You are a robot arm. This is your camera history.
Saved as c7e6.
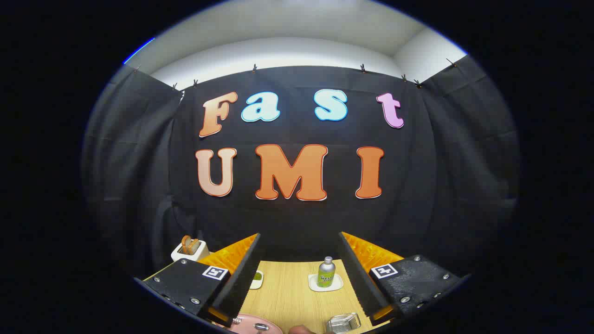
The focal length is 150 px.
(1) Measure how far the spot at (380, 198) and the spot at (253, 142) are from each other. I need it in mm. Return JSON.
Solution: {"answer_mm": 781}
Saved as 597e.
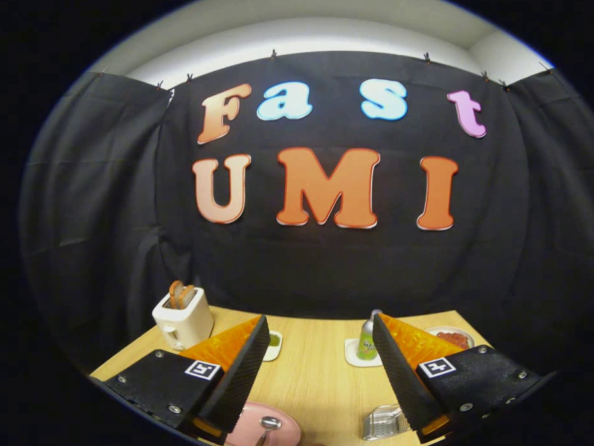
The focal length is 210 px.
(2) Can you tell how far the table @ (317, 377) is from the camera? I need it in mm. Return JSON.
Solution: {"answer_mm": 396}
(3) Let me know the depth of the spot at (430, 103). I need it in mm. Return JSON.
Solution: {"answer_mm": 592}
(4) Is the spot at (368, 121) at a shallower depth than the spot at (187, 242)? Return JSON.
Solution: {"answer": true}
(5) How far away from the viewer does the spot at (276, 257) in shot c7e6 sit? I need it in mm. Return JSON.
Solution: {"answer_mm": 776}
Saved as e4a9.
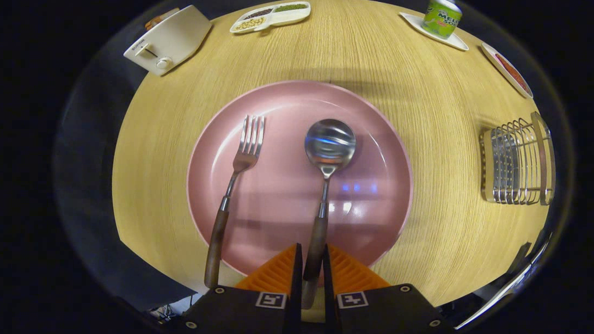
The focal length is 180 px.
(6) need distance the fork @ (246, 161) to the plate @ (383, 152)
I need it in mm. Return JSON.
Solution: {"answer_mm": 132}
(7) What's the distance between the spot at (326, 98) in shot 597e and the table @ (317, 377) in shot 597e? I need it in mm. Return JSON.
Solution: {"answer_mm": 1052}
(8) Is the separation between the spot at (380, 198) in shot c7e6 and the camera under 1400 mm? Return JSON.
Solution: {"answer": true}
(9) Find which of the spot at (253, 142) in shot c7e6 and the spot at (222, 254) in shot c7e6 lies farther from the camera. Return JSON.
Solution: {"answer": "spot at (253, 142) in shot c7e6"}
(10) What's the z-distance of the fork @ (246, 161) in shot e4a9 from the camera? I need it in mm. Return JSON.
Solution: {"answer_mm": 175}
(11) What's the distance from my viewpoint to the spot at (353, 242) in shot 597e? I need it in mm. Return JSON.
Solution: {"answer_mm": 750}
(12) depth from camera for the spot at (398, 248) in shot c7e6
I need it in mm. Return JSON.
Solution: {"answer_mm": 750}
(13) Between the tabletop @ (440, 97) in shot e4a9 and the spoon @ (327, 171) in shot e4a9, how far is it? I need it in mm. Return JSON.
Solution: {"answer_mm": 182}
